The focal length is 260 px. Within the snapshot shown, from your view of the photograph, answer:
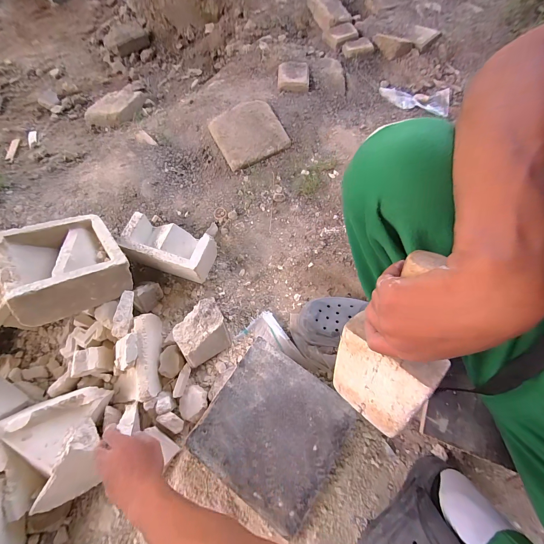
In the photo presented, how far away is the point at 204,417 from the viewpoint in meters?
0.505

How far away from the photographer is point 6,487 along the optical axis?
45.2cm

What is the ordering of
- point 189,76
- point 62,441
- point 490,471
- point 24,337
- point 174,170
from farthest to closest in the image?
point 189,76, point 174,170, point 24,337, point 490,471, point 62,441

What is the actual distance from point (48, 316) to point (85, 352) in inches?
4.08

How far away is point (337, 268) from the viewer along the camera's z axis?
68.8 cm

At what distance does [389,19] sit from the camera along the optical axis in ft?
3.374

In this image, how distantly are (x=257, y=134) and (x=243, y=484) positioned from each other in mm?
844

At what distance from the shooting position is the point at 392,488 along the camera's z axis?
515mm

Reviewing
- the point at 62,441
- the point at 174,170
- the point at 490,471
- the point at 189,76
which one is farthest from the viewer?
the point at 189,76

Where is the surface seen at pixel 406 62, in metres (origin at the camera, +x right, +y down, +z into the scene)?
(0.498, -0.772, 0.972)

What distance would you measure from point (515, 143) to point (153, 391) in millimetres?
632

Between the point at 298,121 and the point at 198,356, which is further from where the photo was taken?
the point at 298,121

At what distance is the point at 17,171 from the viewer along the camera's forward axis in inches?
37.30

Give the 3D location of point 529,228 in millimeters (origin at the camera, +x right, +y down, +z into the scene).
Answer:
(167, -28, 171)

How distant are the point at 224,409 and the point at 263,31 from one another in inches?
54.24

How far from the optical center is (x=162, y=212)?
0.735 metres

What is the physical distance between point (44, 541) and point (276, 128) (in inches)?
42.12

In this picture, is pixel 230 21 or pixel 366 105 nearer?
pixel 366 105

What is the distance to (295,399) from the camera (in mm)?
516

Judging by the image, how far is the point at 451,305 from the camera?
7.03 inches

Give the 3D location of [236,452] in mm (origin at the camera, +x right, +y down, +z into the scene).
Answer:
(-64, 329, 481)

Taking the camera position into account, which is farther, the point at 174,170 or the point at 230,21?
the point at 230,21

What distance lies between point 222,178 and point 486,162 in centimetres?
68.5
